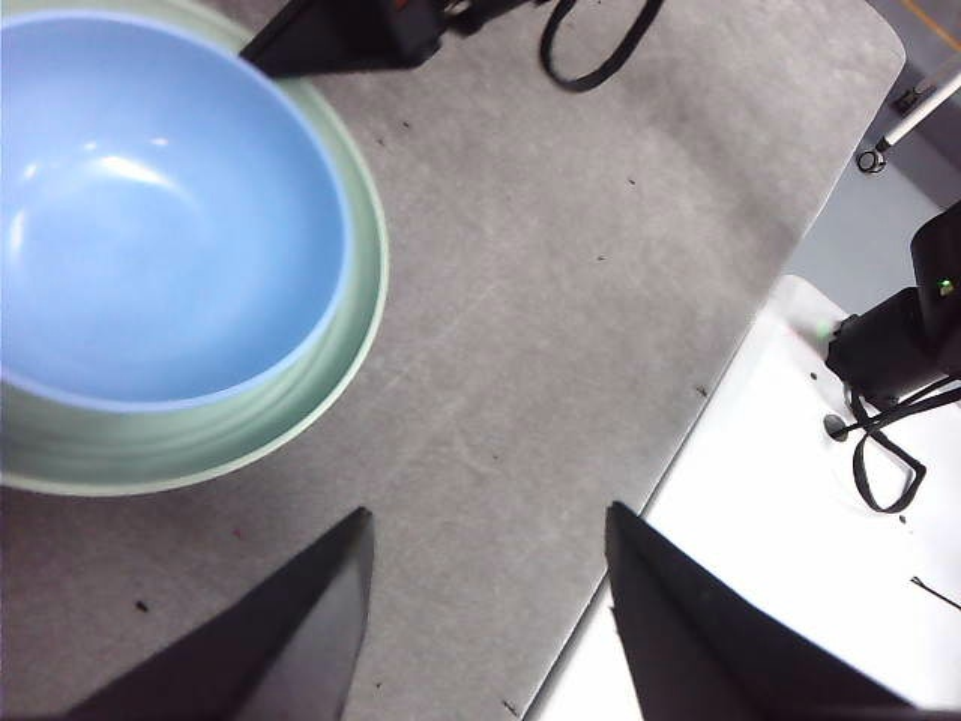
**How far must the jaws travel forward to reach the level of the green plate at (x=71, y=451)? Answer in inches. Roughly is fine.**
4 inches

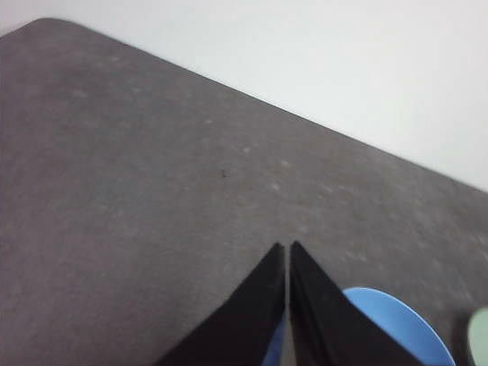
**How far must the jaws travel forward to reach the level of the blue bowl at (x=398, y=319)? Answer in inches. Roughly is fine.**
8 inches

